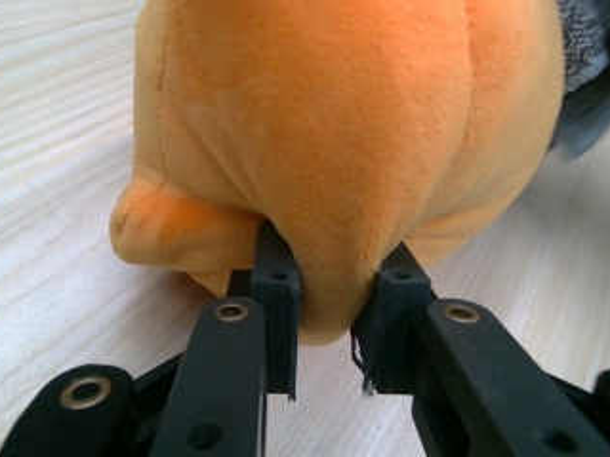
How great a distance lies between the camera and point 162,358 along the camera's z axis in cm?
12.5

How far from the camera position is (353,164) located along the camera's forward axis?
0.241 feet

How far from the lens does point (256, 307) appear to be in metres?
0.072

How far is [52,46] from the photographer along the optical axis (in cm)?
19.3

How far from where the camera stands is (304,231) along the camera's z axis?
0.266 ft

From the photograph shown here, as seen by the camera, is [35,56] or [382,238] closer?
[382,238]

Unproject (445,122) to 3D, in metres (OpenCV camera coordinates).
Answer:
(0.027, -0.021, 0.083)

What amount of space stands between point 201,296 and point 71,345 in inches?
1.63

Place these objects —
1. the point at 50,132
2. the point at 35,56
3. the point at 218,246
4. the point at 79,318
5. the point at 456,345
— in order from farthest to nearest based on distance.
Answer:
the point at 35,56, the point at 50,132, the point at 79,318, the point at 218,246, the point at 456,345

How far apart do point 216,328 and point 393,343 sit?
3.5 centimetres

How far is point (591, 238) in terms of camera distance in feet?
0.784

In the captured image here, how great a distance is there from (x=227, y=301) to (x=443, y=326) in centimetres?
3.7

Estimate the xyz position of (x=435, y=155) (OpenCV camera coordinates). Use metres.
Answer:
(0.025, -0.014, 0.080)

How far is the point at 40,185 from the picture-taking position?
147 mm

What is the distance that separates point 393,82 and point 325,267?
1.50 inches

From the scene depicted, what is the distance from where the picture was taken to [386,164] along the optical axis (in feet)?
0.238

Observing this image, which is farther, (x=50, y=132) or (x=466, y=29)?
(x=50, y=132)
